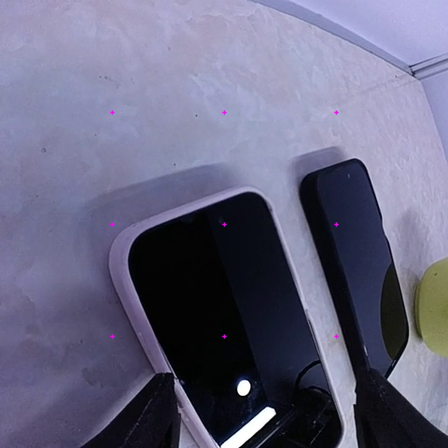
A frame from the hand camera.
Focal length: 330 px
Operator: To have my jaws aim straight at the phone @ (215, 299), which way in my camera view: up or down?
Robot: Up
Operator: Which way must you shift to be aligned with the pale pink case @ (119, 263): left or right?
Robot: Left
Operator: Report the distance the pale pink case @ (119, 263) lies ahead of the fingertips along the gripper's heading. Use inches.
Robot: Roughly 0.7 inches
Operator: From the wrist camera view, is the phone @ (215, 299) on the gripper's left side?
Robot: Yes
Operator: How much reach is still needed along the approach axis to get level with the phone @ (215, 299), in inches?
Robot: Roughly 1.1 inches
